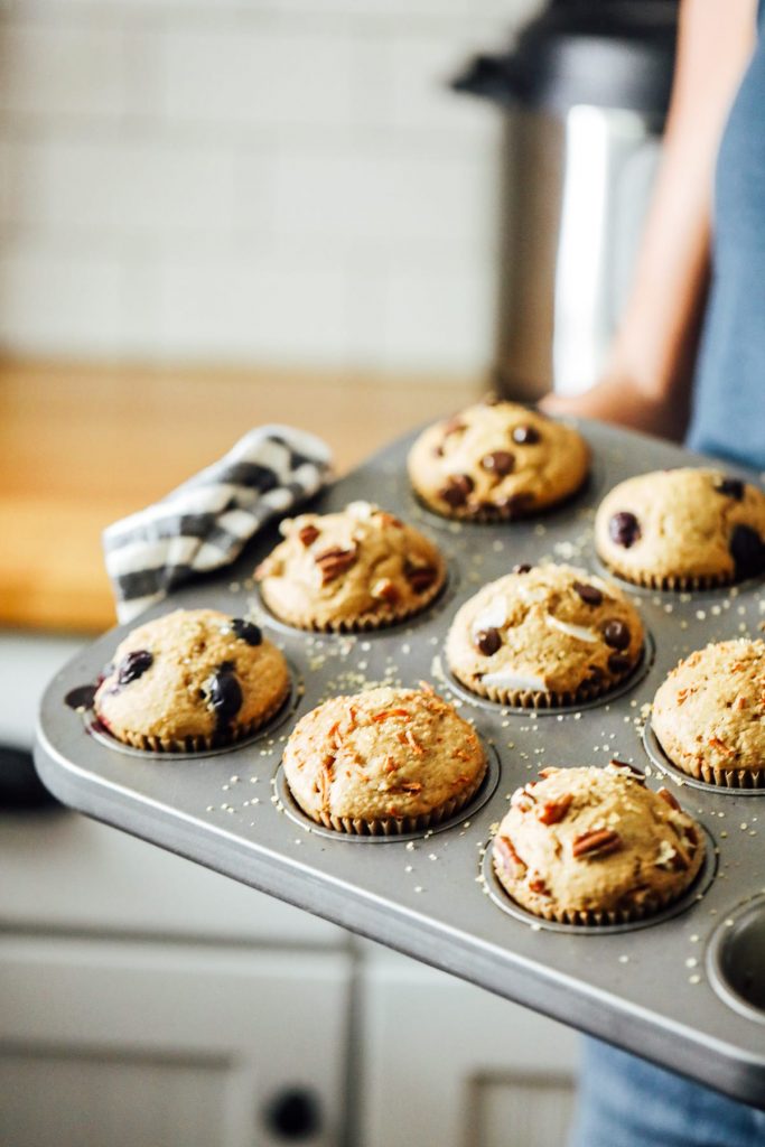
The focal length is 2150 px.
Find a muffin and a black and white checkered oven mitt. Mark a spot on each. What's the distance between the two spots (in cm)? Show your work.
Muffin: pixel (595, 847), depth ≈ 75.9 cm
Black and white checkered oven mitt: pixel (211, 515), depth ≈ 92.7 cm
Offset across the image ≈ 19.3 cm
Depth offset = 92.7 - 75.9 = 16.8 cm
Straight-line distance = √(offset across the image² + depth offset²) = √(19.3² + 16.8²) = 25.6 cm
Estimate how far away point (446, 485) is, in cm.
96.5
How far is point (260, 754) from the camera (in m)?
0.83
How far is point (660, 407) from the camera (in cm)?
106.4
